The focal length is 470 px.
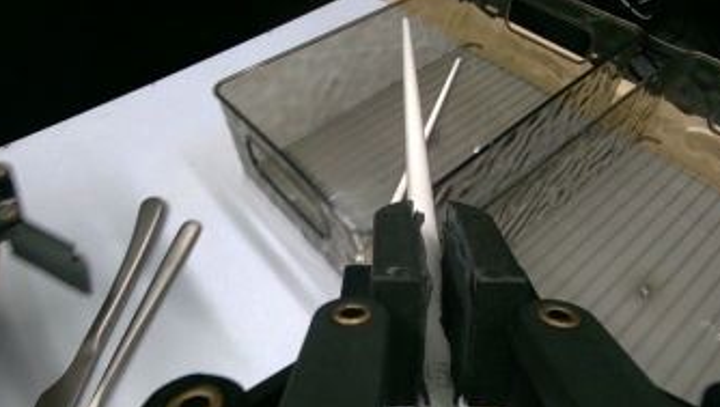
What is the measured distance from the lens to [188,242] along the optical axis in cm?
32.2

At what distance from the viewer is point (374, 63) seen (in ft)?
1.257

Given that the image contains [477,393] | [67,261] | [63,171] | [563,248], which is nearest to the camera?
[477,393]

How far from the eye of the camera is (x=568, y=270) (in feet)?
0.936

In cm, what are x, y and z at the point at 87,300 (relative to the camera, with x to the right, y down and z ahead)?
(-17.0, 6.1, 30.0)

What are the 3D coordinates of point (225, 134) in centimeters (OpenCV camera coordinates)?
(-10.9, -5.6, 38.7)

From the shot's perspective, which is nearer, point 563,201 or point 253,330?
point 253,330

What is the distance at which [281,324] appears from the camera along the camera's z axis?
0.921 feet

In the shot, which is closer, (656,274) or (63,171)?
(656,274)

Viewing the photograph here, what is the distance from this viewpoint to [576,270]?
28.5cm

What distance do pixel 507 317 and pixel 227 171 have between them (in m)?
0.319

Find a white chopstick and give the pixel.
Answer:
(414, 130)

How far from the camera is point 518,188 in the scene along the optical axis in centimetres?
24.5

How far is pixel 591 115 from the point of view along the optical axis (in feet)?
1.114

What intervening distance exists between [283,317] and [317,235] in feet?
0.174

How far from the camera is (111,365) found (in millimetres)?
271

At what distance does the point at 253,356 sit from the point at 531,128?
0.212m

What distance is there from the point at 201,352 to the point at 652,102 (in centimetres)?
33.9
